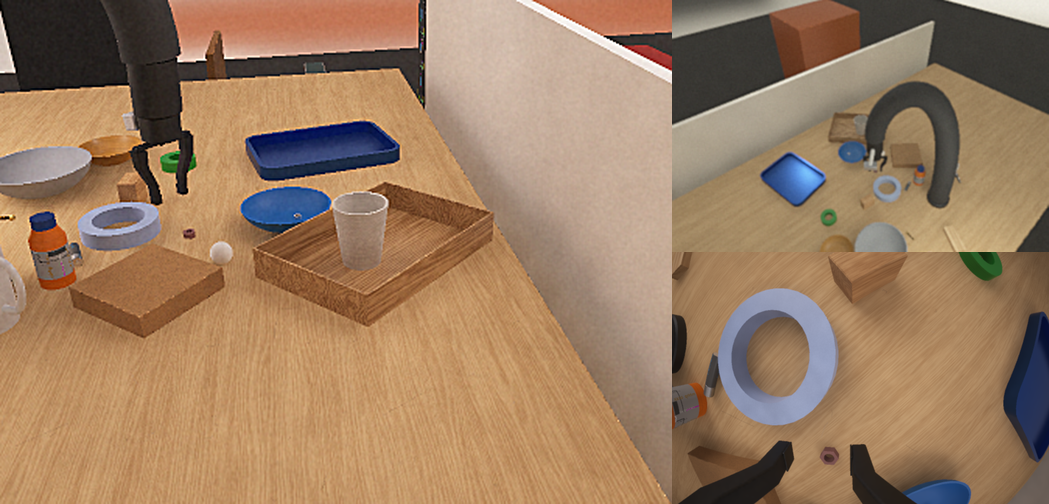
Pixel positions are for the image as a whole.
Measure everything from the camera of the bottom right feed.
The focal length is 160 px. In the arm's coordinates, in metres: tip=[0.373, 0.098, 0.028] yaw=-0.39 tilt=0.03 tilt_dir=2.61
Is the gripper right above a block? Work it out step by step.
Block: at (866, 265)
Where the gripper would land: (830, 422)
Gap right in the picture ~ 0.029 m
Gap up in the picture ~ 0.121 m
Picture right, in the arm's axes = (cos(yaw), sin(yaw)) = (cos(-0.39), sin(-0.39)) = (0.925, -0.380)
Picture up, in the arm's axes = (-sin(yaw), cos(yaw)) = (0.380, 0.925)
Move = gap right * picture right + gap up * picture up = 0.029 * (0.925, -0.380) + 0.121 * (0.380, 0.925) = (0.073, 0.101) m
New position = tip + move = (0.373, 0.098) + (0.073, 0.101) = (0.446, 0.199) m
Distance to move = sqrt(0.073**2 + 0.101**2) = 0.125 m
Lined up (within 0.02 m)? 0.125 >= 0.02, so no
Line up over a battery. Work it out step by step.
Battery: at (711, 376)
Where the gripper would land: (830, 422)
Gap right in the picture ~ -0.132 m
Gap up in the picture ~ 0.044 m
Picture right, in the arm's axes = (cos(yaw), sin(yaw)) = (cos(-0.39), sin(-0.39)) = (0.925, -0.380)
Picture up, in the arm's axes = (-sin(yaw), cos(yaw)) = (0.380, 0.925)
Move = gap right * picture right + gap up * picture up = -0.132 * (0.925, -0.380) + 0.044 * (0.380, 0.925) = (-0.105, 0.091) m
New position = tip + move = (0.373, 0.098) + (-0.105, 0.091) = (0.268, 0.189) m
Distance to move = sqrt((-0.105)**2 + 0.091**2) = 0.139 m
Lined up already (within 0.02 m)? 0.139 >= 0.02, so no
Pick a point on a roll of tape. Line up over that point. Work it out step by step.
Roll of tape: at (738, 351)
Where the gripper would land: (830, 422)
Gap right in the picture ~ -0.087 m
Gap up in the picture ~ 0.068 m
Picture right, in the arm's axes = (cos(yaw), sin(yaw)) = (cos(-0.39), sin(-0.39)) = (0.925, -0.380)
Picture up, in the arm's axes = (-sin(yaw), cos(yaw)) = (0.380, 0.925)
Move = gap right * picture right + gap up * picture up = -0.087 * (0.925, -0.380) + 0.068 * (0.380, 0.925) = (-0.055, 0.096) m
New position = tip + move = (0.373, 0.098) + (-0.055, 0.096) = (0.318, 0.194) m
Distance to move = sqrt((-0.055)**2 + 0.096**2) = 0.111 m
Lined up already (within 0.02 m)? 0.111 >= 0.02, so no
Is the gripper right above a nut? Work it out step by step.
Nut: at (827, 459)
Where the gripper would land: (830, 422)
Gap right in the picture ~ -0.004 m
Gap up in the picture ~ -0.038 m
Picture right, in the arm's axes = (cos(yaw), sin(yaw)) = (cos(-0.39), sin(-0.39)) = (0.925, -0.380)
Picture up, in the arm's axes = (-sin(yaw), cos(yaw)) = (0.380, 0.925)
Move = gap right * picture right + gap up * picture up = -0.004 * (0.925, -0.380) + (-0.038) * (0.380, 0.925) = (-0.018, -0.034) m
New position = tip + move = (0.373, 0.098) + (-0.018, -0.034) = (0.355, 0.064) m
Distance to move = sqrt((-0.018)**2 + (-0.034)**2) = 0.038 m
Lined up (within 0.02 m)? 0.038 >= 0.02, so no
